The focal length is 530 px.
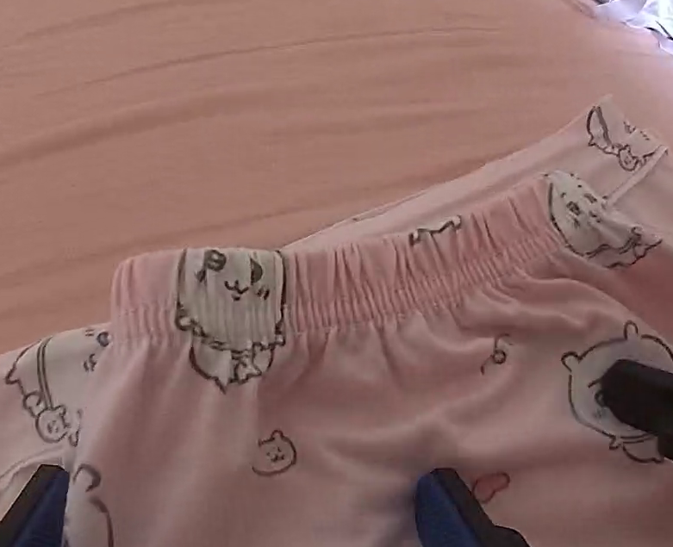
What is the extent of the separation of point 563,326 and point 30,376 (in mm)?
129

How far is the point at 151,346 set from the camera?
99 millimetres

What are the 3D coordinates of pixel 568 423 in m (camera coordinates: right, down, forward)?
(0.056, 0.034, 0.115)

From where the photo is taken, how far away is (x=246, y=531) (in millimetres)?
92

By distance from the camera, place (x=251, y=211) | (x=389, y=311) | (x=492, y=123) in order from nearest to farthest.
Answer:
(x=389, y=311) → (x=251, y=211) → (x=492, y=123)

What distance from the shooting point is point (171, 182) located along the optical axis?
17.1 centimetres

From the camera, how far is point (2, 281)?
0.463ft

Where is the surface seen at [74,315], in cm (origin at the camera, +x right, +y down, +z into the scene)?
(-7.4, 1.1, 13.7)

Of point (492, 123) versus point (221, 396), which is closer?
point (221, 396)

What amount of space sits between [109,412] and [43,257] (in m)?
0.080

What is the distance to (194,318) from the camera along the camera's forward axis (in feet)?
0.338

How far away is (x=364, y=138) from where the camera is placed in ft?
0.639

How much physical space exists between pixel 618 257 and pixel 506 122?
10.3 centimetres

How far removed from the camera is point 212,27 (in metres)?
0.236

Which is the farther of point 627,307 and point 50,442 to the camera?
point 627,307

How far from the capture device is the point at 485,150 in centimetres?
20.0

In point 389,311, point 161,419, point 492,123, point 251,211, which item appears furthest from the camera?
point 492,123

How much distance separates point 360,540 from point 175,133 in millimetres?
153

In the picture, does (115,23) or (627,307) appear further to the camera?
(115,23)

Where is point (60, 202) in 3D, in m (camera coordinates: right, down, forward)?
(-0.092, -0.026, 0.162)

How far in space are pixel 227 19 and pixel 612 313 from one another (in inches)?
8.63

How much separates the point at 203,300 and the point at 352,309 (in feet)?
0.104

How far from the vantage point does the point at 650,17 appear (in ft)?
1.049
